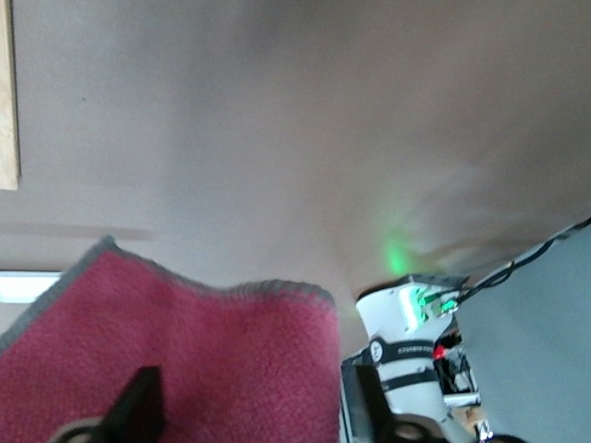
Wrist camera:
viewer distance to the cloth seen at [202, 385] = 16 cm.
the point at [569, 385] distance to camera = 102 cm.
lens-to-point at [294, 196] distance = 61 cm.
farther from camera (the point at [41, 101] vs the point at [138, 309]) = The point at [41, 101].
the point at [518, 237] observed depth = 85 cm.
camera distance difference the point at [127, 120] vs the point at [18, 56] = 8 cm.
